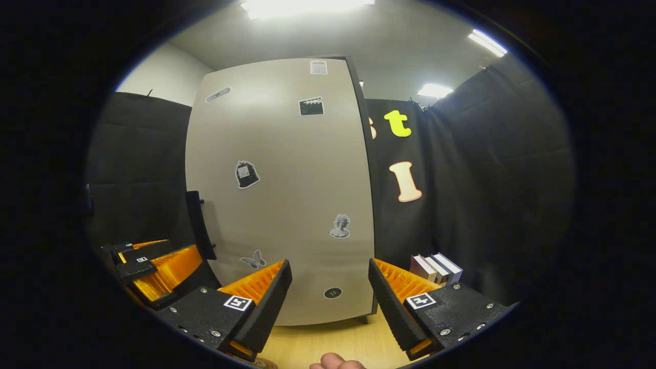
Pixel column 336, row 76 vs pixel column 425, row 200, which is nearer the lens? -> pixel column 336, row 76
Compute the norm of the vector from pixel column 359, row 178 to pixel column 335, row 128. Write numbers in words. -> twelve centimetres
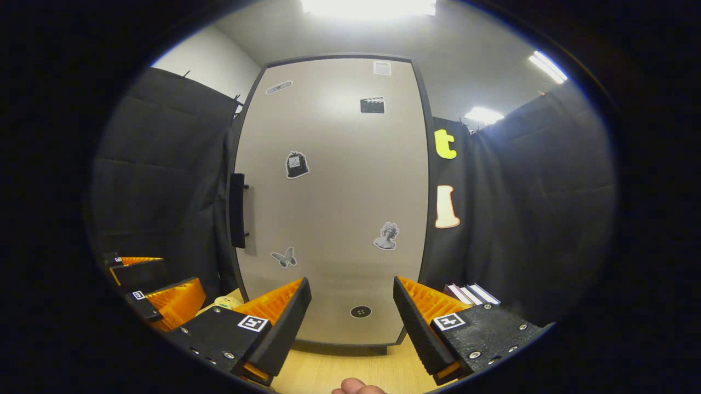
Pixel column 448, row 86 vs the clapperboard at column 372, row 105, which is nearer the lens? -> the clapperboard at column 372, row 105
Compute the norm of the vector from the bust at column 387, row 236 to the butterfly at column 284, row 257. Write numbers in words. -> nineteen centimetres
